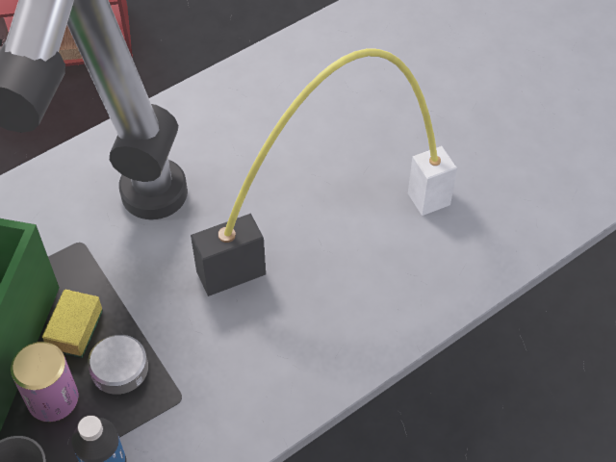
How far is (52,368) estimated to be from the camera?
141.3 cm

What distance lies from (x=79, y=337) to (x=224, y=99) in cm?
54.7

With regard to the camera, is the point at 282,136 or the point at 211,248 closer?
the point at 211,248

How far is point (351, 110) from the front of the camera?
1837 millimetres

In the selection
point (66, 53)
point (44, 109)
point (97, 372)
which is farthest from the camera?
point (66, 53)

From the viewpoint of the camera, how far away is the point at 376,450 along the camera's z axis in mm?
2239

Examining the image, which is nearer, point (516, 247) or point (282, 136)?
point (516, 247)

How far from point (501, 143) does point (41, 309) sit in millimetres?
821

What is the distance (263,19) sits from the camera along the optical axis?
9.906 ft

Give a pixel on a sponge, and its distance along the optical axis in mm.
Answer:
(73, 322), 1535 mm

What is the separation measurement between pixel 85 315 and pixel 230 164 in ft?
1.26

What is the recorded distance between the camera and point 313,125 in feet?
5.96

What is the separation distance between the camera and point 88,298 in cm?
155.9

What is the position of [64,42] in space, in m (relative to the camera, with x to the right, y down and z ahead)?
(-0.695, -0.538, 2.946)

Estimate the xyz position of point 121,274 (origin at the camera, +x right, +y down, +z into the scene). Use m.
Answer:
(-0.296, 0.069, 1.635)

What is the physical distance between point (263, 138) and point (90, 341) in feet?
1.56

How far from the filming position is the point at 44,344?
1435mm

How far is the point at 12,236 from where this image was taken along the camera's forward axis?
149.7 centimetres
